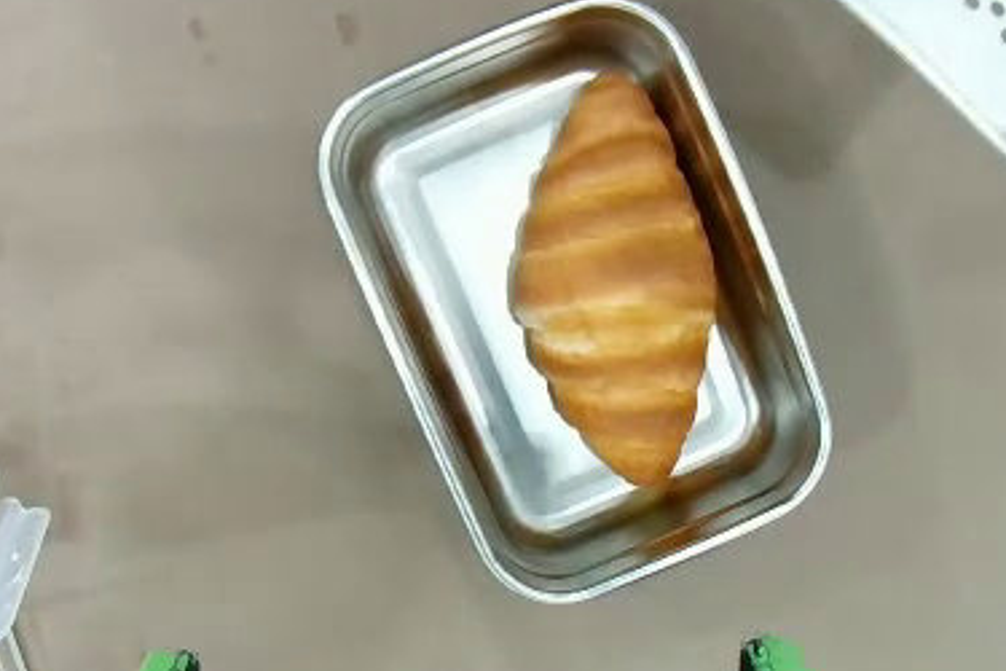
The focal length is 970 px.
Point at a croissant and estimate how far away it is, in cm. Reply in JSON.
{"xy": [615, 261], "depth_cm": 31.8}
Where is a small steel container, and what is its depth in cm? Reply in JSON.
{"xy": [430, 159], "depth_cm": 35.6}
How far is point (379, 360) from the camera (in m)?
0.368
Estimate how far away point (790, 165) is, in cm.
35.4
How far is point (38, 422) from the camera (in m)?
0.375
